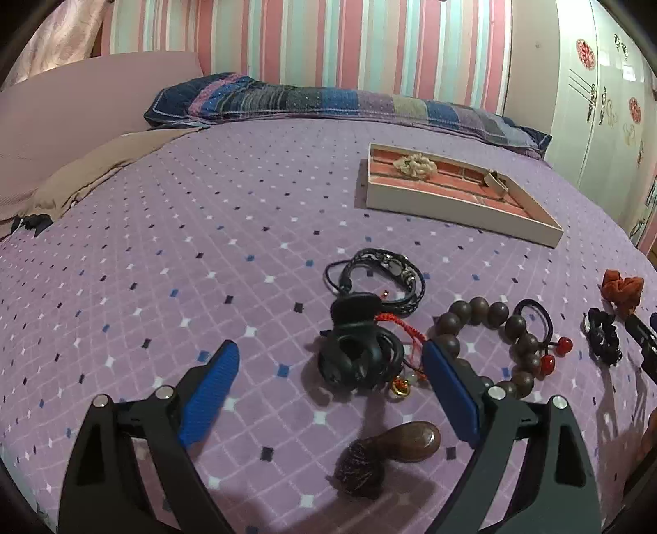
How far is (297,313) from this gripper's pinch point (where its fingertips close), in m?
0.05

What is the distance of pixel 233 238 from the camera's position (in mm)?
245

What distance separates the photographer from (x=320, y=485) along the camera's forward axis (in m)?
0.10

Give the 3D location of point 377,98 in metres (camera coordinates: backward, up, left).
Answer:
(-0.944, 0.774, -0.218)

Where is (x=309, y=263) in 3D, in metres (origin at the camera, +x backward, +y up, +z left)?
(-0.220, 0.006, 0.017)

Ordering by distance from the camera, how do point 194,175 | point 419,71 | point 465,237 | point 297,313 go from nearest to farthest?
point 297,313
point 465,237
point 194,175
point 419,71

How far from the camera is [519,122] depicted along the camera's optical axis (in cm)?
112.7

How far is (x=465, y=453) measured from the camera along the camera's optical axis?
10.4 centimetres

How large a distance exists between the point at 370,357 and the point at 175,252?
0.703 feet

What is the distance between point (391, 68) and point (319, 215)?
165.7cm

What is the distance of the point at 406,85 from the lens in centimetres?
132.4

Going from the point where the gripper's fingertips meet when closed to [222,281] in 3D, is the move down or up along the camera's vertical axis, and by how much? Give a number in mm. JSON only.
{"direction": "up", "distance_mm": 25}

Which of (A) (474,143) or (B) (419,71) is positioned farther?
(B) (419,71)

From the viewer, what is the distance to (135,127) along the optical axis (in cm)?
82.7

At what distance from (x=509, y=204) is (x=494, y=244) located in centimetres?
21.0

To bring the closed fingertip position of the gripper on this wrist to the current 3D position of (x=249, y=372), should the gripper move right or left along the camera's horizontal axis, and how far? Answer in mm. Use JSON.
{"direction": "left", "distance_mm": 48}

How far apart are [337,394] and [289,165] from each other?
0.41 m

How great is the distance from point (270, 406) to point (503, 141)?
146.6 cm

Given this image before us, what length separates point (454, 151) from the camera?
0.66 m

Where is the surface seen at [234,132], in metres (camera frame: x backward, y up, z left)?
(-0.721, 0.461, 0.321)

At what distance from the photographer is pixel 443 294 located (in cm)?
20.0

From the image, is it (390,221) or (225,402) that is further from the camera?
(390,221)

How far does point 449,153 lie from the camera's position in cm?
62.0

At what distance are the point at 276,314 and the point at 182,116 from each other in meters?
1.33

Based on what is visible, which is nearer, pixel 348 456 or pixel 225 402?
pixel 348 456

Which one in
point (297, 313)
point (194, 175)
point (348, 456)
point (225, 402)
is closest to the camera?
point (348, 456)

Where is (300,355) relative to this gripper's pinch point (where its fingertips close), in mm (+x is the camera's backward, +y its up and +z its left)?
(-22, -19, 18)
